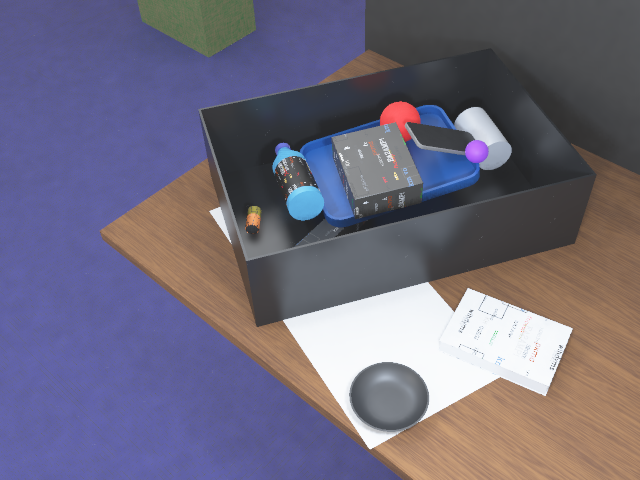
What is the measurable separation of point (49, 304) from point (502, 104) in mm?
1685

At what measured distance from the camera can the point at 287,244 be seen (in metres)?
1.389

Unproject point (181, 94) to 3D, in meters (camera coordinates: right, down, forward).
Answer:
(-0.607, -0.637, 3.275)

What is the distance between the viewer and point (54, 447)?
2.142 metres

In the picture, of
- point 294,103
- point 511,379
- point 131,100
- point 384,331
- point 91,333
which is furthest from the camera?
point 131,100

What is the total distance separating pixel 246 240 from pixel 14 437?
1.216m

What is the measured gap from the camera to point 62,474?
6.842 ft

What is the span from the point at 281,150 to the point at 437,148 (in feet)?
0.985

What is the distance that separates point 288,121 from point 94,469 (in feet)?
3.970

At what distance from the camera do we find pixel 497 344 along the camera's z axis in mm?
1191

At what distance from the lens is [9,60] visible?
137.94 inches

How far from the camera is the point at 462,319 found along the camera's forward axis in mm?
1227

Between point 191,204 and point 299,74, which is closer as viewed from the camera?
point 191,204

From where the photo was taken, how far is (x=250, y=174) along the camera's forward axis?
5.001ft

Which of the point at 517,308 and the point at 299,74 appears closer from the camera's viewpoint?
the point at 517,308

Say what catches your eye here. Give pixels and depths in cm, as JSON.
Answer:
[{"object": "battery", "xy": [253, 220], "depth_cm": 139.9}, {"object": "bottle", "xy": [297, 183], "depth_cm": 133.1}]

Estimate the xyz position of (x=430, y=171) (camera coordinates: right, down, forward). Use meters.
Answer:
(0.208, -0.129, 1.410)

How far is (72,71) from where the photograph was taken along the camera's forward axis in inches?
134.82
